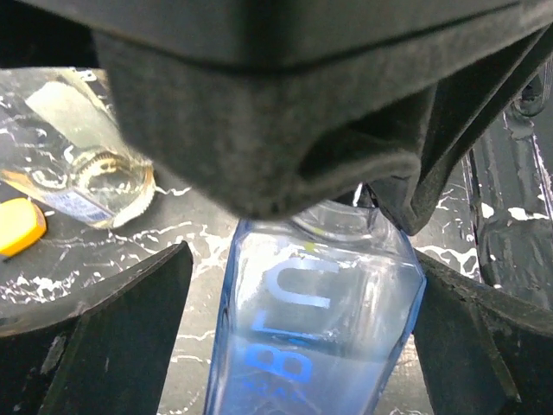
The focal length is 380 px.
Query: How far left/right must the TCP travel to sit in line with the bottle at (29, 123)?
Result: Left 17.6 centimetres
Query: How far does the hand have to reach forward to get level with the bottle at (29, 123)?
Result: ~11.9 centimetres
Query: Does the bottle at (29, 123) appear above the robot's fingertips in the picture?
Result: Yes
